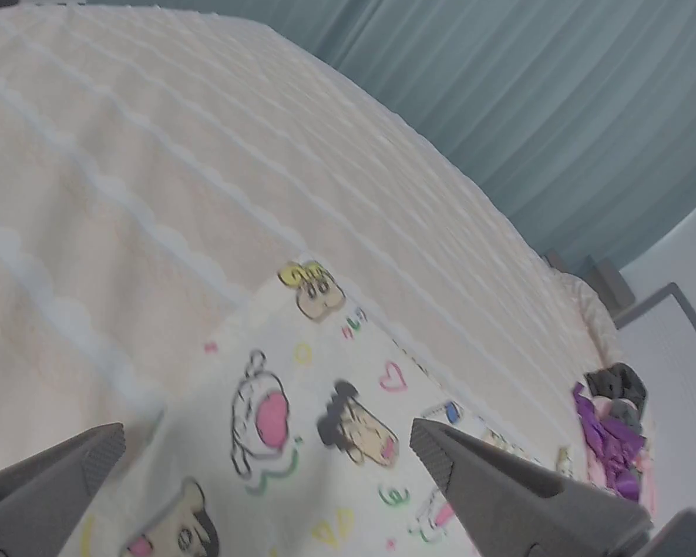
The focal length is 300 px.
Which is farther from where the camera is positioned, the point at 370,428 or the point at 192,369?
the point at 370,428

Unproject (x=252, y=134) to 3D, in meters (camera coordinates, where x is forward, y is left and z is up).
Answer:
(0.296, 0.095, 0.155)

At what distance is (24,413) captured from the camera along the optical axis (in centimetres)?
6.6

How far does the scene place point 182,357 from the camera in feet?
0.41

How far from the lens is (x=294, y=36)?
1084 mm

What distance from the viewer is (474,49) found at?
102.2 centimetres

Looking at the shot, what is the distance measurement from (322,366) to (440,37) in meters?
1.36

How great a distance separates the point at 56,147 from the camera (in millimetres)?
131

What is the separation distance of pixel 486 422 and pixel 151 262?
299 mm

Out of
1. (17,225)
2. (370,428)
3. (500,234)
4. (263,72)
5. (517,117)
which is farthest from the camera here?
(517,117)

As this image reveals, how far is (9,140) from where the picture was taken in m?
0.11

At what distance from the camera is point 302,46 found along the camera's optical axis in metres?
1.10

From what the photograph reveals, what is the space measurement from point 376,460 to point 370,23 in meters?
1.41

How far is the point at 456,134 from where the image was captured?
1.23 meters

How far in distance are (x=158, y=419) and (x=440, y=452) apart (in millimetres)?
106

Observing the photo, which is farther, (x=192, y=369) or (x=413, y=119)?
(x=413, y=119)

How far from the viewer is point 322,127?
43.6cm

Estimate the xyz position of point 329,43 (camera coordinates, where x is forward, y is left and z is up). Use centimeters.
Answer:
(109.0, 2.4, 97.0)

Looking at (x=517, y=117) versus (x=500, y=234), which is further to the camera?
(x=517, y=117)

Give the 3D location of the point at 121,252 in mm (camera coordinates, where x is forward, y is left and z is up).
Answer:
(131, 118, 14)

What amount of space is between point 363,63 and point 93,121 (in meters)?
1.25

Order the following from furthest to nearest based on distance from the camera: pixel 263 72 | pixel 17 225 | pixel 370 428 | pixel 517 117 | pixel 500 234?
pixel 517 117 > pixel 500 234 > pixel 263 72 > pixel 370 428 > pixel 17 225

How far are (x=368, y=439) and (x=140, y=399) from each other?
126 mm
